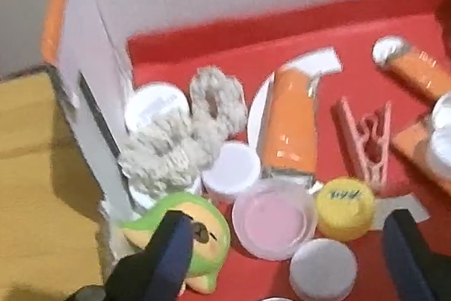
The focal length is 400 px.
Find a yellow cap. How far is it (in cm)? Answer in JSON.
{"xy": [344, 207], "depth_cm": 17.8}
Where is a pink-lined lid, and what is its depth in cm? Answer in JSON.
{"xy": [273, 223], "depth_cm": 18.0}
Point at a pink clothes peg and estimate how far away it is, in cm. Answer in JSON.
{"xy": [367, 134], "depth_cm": 20.8}
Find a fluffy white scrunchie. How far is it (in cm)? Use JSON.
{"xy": [181, 144], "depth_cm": 18.0}
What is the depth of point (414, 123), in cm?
23.0
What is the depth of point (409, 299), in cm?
8.2
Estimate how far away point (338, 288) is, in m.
0.152
